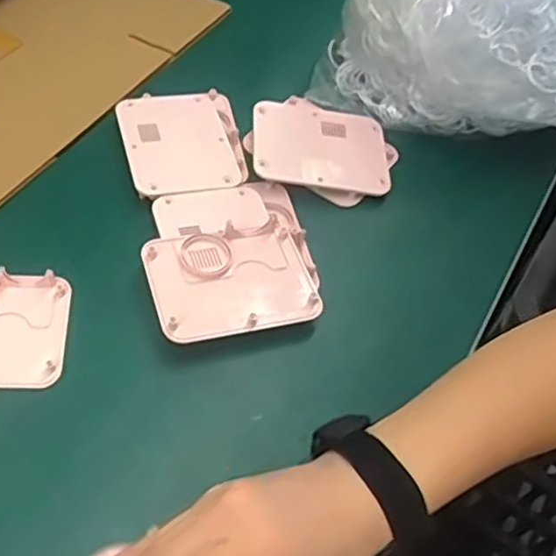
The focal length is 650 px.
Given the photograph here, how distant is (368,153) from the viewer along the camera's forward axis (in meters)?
0.622

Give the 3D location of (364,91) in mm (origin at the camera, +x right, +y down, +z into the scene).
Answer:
(80, -189, 677)

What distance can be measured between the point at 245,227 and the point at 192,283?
0.073 meters

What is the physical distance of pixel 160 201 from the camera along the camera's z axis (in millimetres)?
542

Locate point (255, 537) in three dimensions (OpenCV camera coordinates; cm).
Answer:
(-1.2, 10.6, 26.5)

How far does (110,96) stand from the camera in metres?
0.613

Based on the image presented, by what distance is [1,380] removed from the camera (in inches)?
17.37

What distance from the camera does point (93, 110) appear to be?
1.969 ft

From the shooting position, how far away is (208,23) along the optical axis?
2.355 ft

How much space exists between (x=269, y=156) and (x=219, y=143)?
0.051m

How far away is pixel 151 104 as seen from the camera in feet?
2.004

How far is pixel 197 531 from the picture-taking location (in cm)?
26.9

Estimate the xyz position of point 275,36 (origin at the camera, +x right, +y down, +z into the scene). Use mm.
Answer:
(-10, -275, 744)

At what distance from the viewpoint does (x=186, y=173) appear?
0.566 meters
